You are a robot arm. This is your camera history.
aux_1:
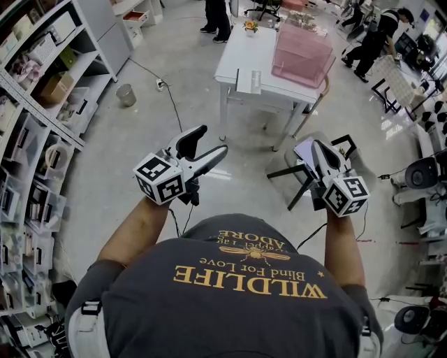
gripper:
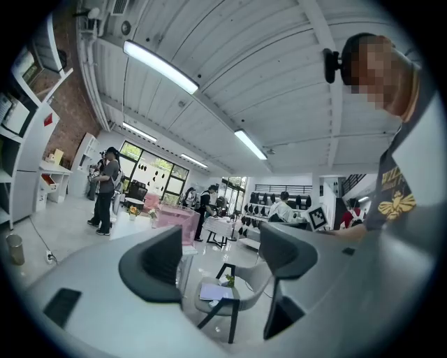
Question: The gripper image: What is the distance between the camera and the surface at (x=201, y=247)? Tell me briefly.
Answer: Close to 2.32 meters.

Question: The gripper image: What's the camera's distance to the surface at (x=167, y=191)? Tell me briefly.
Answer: Maybe 4.99 meters.

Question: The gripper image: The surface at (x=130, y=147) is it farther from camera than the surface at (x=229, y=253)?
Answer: yep

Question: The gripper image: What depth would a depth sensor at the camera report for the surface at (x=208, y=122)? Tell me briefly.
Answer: Somewhere near 2.33 meters.

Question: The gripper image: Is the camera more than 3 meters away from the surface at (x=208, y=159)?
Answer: yep

